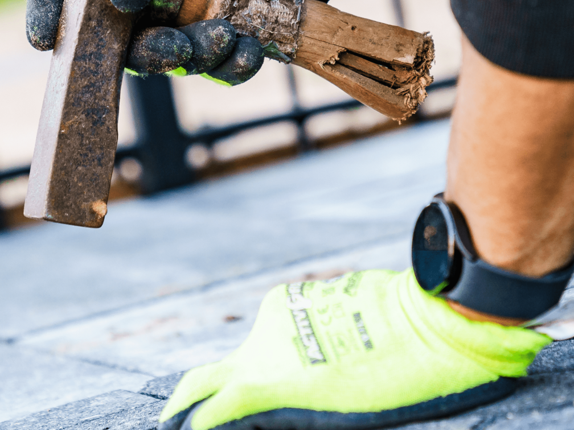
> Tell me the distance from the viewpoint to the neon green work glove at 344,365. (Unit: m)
0.71 m
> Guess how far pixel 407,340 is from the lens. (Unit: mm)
709 mm
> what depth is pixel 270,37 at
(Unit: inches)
30 in
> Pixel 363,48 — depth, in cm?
77 cm
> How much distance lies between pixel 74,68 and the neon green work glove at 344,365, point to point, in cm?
18 cm
